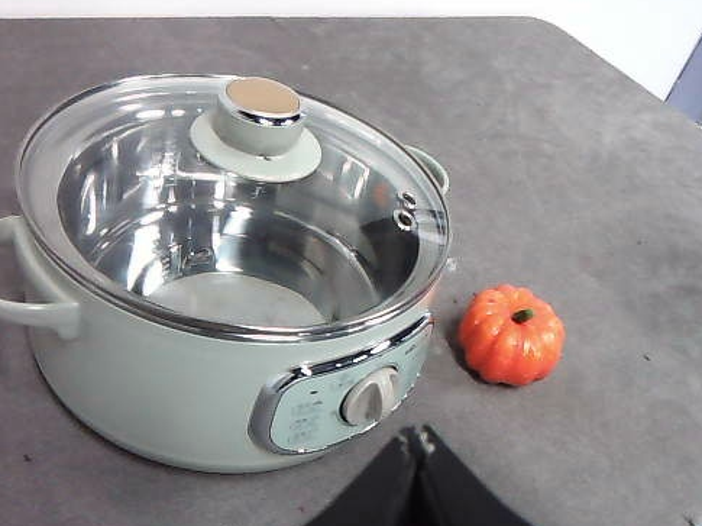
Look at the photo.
**Turn this photo upside down. Is the gripper then to the right or left of the lid?
A: left
B: right**
A

**Suppose this photo were printed on window glass so it reads correctly from indoors. Seen from outdoors, is the orange pumpkin to the left or right of the lid?
A: left
B: right**
A

**To switch this shot from landscape to portrait, suppose you rotate it a quarter turn to the left, counterclockwise. Would the orange pumpkin then sit below or above the knob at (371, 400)?
A: below
B: above**
B

**Where should a highlight box go to cover the pot at (229, 245), left or right?
A: left
B: right**
A

**In an upside-down mirrored copy of this picture, flipped only top to bottom, which half holds the part of the pot at (229, 245): right or left?
A: right
B: left**
B

